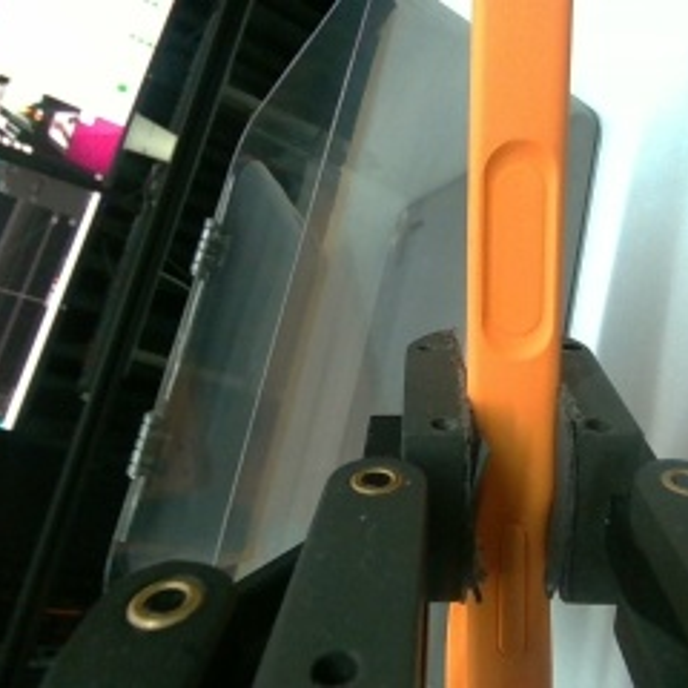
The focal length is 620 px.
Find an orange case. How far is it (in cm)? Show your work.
Position in the image: (500, 643)
Endpoints: (469, 342), (558, 345)
Apparent size = √((558 - 469)² + (345 - 342)²) = 89 px
True size ≈ 1.2 cm
Distance from the camera = focal length × true size / apparent size = 620 × 1.2 / 89 = 8.4 cm
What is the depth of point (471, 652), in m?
0.087
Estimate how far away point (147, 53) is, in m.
1.420
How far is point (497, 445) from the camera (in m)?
0.085
